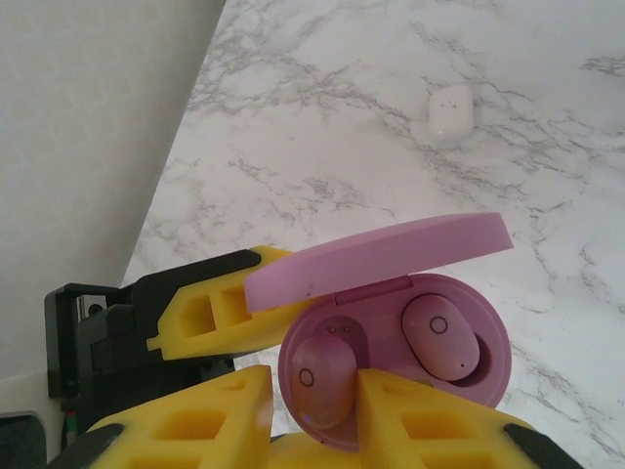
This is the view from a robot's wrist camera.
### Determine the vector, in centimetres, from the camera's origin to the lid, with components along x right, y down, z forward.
(1.5, 0.3, 6.8)

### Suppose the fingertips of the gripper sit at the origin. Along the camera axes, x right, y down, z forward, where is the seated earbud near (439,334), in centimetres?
(2.9, -1.2, -0.3)

